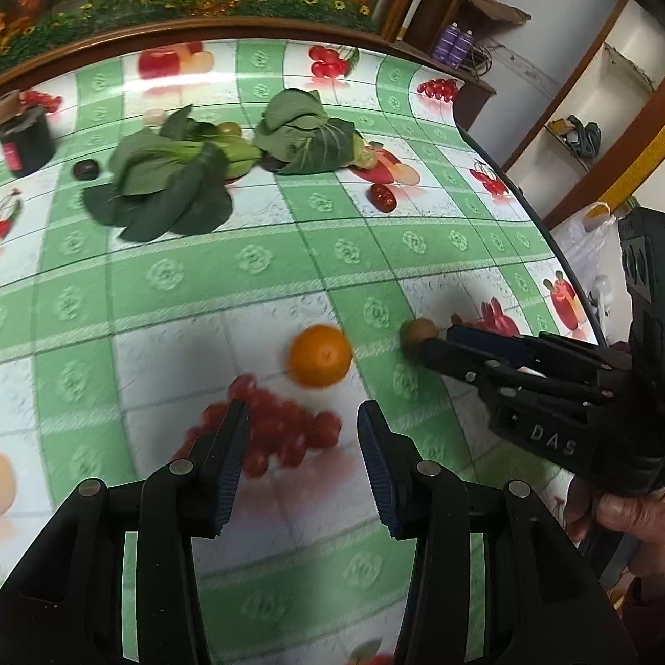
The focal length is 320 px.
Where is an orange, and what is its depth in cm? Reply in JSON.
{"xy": [320, 356], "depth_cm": 15.4}
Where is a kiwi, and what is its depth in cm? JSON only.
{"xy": [417, 331], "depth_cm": 18.8}
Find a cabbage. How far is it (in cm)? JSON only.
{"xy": [307, 136], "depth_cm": 22.9}
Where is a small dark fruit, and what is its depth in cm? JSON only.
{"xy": [85, 169], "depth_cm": 19.1}
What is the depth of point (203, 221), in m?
0.206
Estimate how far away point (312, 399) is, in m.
0.173
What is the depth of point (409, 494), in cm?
7.0
